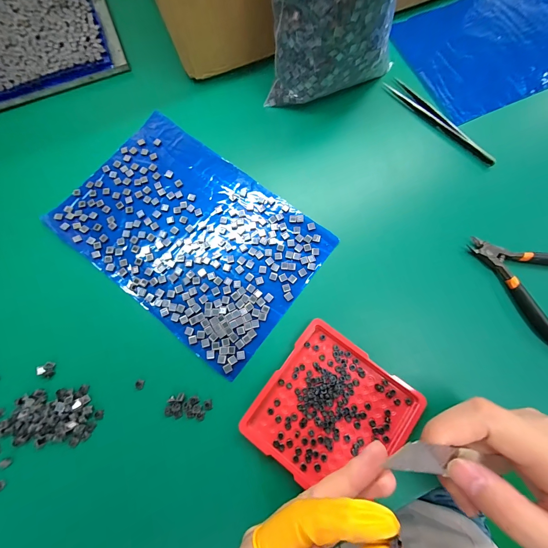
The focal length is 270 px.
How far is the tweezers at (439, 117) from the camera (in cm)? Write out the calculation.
Edges: (386, 83), (490, 166)
True span across the line of sight ≈ 13.1 cm
Span in the image = √((490 − 386)² + (166 − 83)²) = 133 px
Distance from the camera = focal length × true span / span in the image = 270 × 13.1 / 133 = 26.6 cm
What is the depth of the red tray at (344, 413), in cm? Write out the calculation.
Edges: (284, 361), (401, 448)
True span across the line of sight ≈ 10.8 cm
Span in the image = √((401 − 284)² + (448 − 361)²) = 146 px
Distance from the camera = focal length × true span / span in the image = 270 × 10.8 / 146 = 20.0 cm
